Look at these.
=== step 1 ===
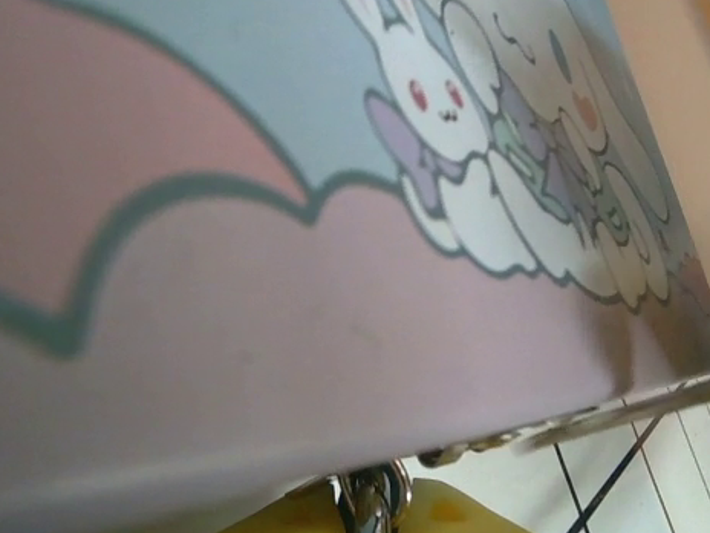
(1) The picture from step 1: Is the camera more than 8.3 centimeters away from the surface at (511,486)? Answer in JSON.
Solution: {"value": true}
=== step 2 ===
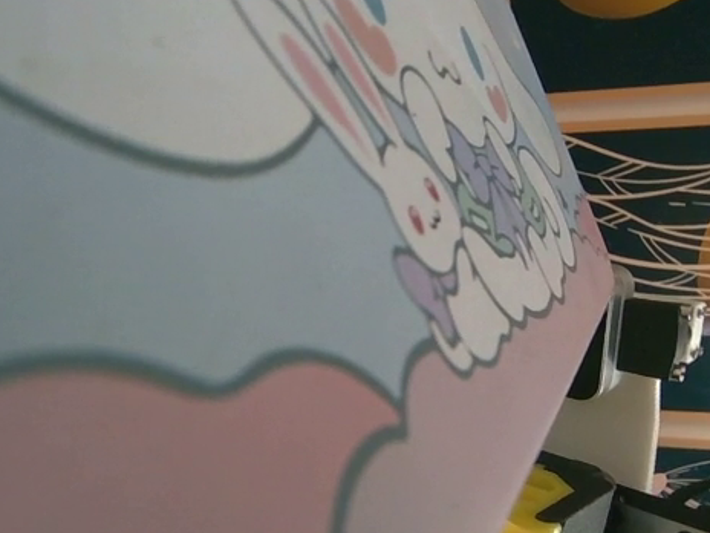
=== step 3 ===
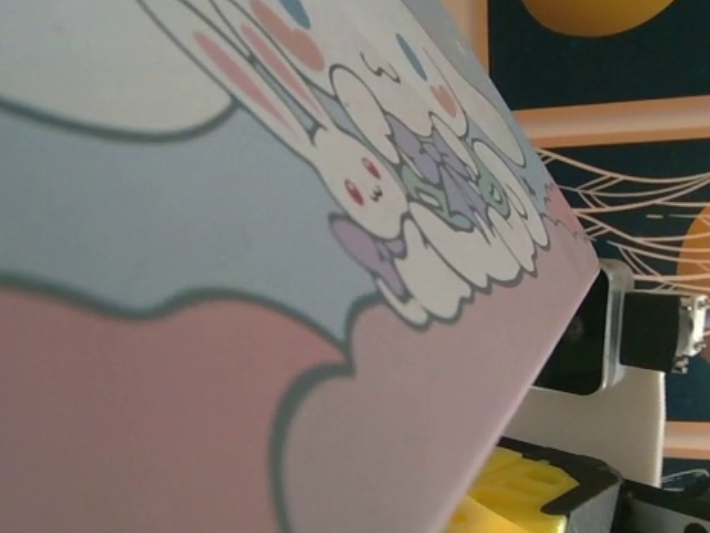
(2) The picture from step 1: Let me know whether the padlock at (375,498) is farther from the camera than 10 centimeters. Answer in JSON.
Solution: {"value": false}
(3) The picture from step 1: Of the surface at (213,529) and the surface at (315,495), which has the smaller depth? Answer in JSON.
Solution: {"value": "surface at (315,495)"}
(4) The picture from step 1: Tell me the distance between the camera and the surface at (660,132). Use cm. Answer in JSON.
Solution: {"value_cm": 59.6}
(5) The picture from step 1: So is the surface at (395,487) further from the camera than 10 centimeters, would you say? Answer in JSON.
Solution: {"value": false}
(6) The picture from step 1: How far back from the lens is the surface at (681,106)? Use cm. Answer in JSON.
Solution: {"value_cm": 58.6}
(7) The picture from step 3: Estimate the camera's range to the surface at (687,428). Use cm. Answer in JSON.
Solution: {"value_cm": 65.7}
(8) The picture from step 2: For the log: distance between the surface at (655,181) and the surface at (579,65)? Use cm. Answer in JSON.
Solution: {"value_cm": 14.6}
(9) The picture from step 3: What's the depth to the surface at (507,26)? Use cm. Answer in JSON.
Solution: {"value_cm": 65.9}
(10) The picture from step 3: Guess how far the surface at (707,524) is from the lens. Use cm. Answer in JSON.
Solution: {"value_cm": 16.1}
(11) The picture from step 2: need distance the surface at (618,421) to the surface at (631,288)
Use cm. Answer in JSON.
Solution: {"value_cm": 4.4}
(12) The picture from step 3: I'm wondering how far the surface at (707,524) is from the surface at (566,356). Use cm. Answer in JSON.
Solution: {"value_cm": 6.0}
